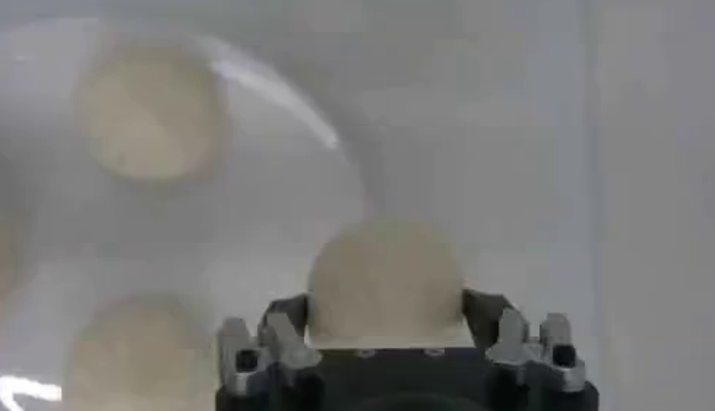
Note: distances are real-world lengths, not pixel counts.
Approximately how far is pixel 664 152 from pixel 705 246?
0.258ft

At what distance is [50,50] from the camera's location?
10.97 inches

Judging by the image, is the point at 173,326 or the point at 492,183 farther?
the point at 492,183

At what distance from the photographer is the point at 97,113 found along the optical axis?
0.296 meters

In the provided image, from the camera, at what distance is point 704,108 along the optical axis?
35.0 cm

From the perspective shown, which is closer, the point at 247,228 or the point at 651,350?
the point at 247,228

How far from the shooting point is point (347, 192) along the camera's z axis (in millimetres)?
348

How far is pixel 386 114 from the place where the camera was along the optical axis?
15.07 inches

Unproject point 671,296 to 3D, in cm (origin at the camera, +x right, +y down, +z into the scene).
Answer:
(25.1, 7.2, 37.5)

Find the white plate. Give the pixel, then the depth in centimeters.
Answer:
(320, 135), 35.9 centimeters

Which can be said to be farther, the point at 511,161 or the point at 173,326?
the point at 511,161

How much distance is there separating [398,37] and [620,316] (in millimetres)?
307

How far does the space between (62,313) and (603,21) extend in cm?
49.1

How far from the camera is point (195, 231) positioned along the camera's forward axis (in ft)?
1.054

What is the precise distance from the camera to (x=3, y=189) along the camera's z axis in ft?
0.922

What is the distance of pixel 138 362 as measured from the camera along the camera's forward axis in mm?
302

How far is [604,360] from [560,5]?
33.9 centimetres

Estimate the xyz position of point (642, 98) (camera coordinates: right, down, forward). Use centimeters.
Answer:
(24.2, -9.0, 39.4)
